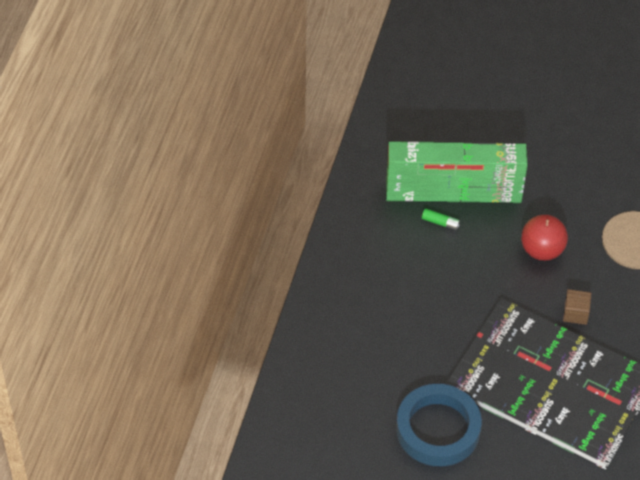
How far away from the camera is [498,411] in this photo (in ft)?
8.077

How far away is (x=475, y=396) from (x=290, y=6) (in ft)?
3.529

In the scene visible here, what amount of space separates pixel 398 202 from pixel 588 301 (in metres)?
0.307

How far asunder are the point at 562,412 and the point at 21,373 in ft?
2.261

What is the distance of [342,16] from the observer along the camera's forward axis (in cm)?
390.2

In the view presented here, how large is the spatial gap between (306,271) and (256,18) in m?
0.627

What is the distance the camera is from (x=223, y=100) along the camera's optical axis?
2.978 m

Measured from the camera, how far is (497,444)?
96.20 inches

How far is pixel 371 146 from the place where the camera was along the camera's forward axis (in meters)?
2.724

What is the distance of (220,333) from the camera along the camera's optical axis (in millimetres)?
3384

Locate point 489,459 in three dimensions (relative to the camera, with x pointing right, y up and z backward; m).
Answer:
(0.213, -0.276, -2.431)

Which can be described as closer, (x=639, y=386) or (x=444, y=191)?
(x=639, y=386)

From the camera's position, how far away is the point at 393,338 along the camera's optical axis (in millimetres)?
2535

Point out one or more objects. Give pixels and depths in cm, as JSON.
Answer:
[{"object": "box", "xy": [456, 172], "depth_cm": 261.5}]

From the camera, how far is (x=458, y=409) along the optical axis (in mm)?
2468

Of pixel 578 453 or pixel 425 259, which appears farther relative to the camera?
pixel 425 259

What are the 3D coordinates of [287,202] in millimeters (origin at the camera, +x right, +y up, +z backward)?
(-61, 70, -3625)

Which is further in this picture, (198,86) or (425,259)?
(198,86)
